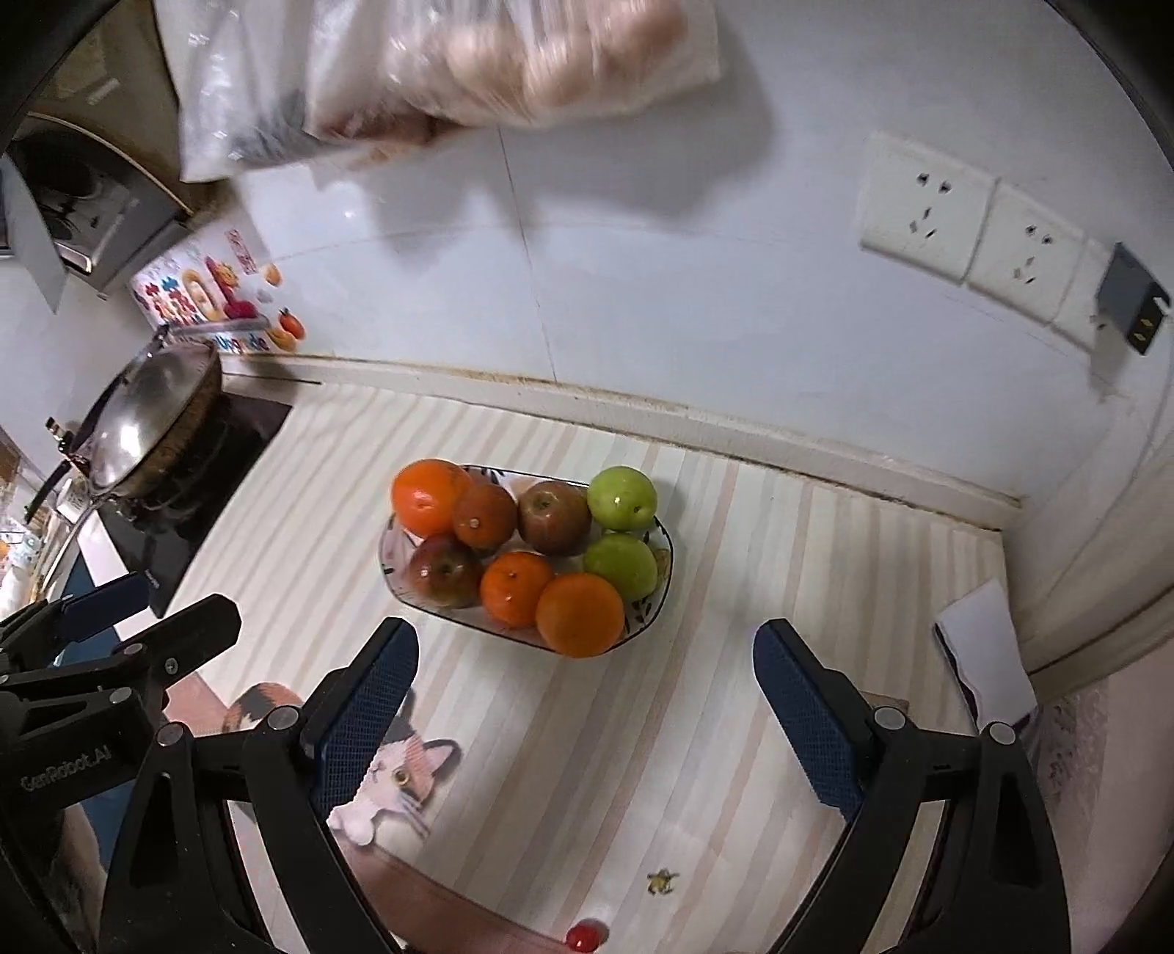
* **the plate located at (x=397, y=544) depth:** 40.6 cm
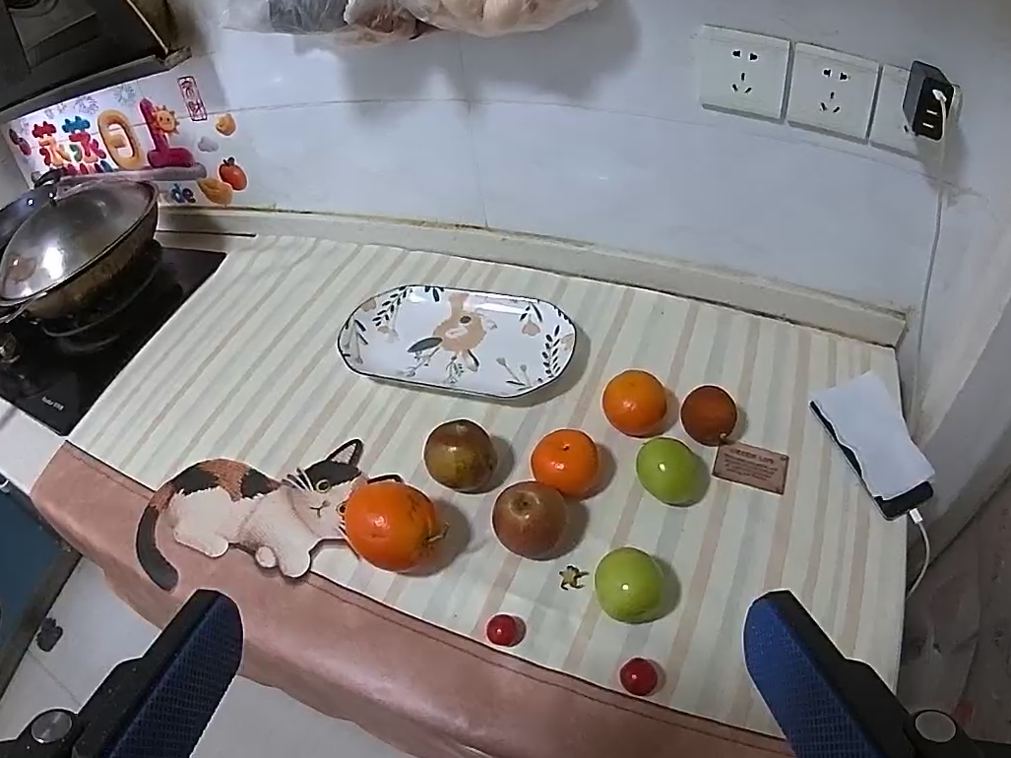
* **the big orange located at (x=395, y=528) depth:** 47.3 cm
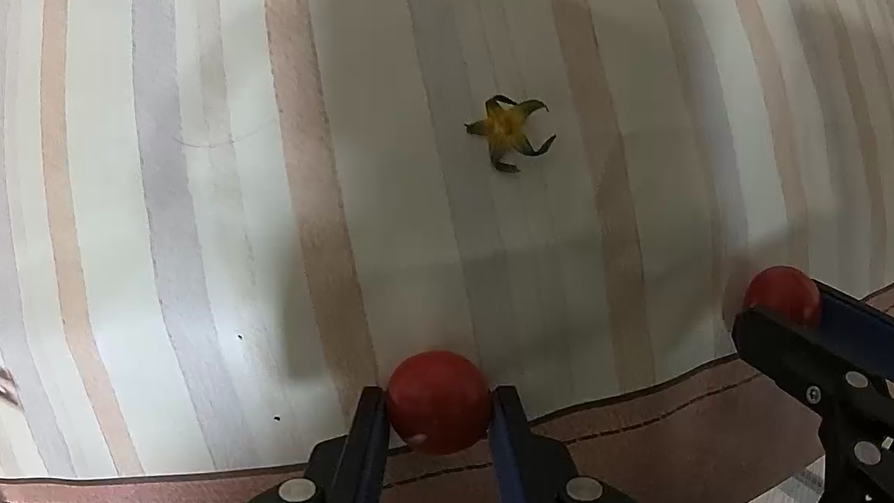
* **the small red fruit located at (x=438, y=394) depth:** 10.8 cm
